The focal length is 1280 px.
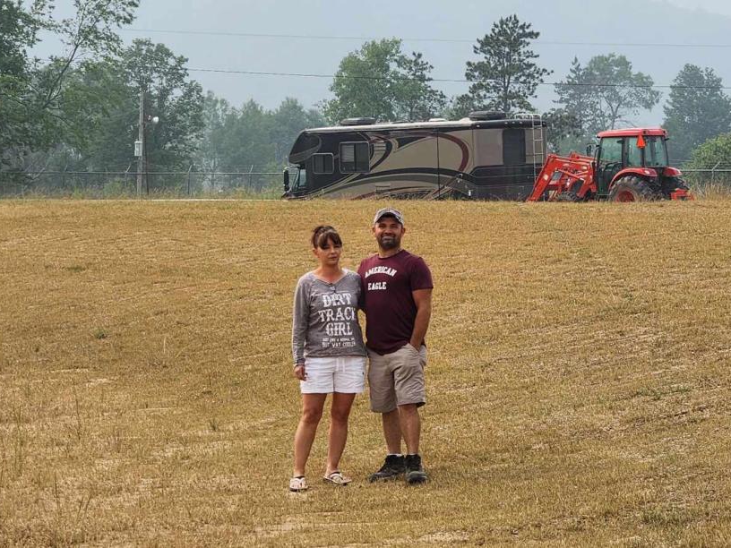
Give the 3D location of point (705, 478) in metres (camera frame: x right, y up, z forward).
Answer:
(2.34, -1.41, 8.80)

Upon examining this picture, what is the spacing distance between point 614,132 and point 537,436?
984 inches

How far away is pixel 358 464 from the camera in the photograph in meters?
10.4

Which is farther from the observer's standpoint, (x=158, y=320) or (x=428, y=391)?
(x=158, y=320)

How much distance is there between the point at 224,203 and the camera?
34436 millimetres

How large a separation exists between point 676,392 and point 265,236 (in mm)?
15740

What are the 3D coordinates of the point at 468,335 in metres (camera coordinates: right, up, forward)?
(1.30, -0.78, 16.27)

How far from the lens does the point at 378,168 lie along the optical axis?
40.0 metres

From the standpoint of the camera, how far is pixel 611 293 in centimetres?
1735

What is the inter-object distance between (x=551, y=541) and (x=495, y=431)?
4054mm

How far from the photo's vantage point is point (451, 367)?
578 inches

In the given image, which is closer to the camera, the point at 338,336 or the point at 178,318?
the point at 338,336

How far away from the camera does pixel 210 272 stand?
23.2 m

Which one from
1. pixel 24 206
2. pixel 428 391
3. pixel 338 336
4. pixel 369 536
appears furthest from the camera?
pixel 24 206

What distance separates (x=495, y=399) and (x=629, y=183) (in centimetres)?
2058

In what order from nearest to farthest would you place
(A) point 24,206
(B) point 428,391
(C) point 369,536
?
(C) point 369,536 → (B) point 428,391 → (A) point 24,206

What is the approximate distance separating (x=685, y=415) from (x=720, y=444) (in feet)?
4.68

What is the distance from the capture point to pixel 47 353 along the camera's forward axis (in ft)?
60.1

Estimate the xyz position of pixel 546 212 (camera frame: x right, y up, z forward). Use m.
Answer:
(3.85, 1.31, 27.35)

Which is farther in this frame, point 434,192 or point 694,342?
point 434,192

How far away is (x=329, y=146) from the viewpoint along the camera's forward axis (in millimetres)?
40698

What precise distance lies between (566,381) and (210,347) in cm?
590

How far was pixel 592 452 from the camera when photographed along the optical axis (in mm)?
10291
